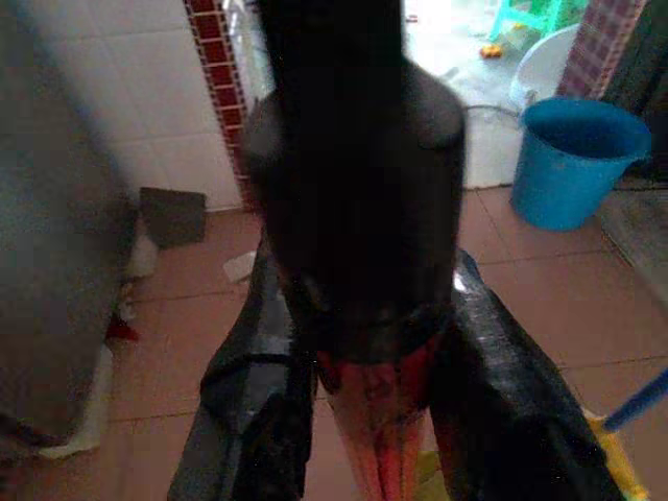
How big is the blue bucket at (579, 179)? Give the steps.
Actual size ≈ 30.7 cm
Edges: (573, 227), (591, 100)
Size in pixels = √((591 − 573)² + (227 − 100)²) = 128 px
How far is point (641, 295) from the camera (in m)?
0.92
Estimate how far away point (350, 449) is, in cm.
10.0
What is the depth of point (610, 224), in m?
1.06
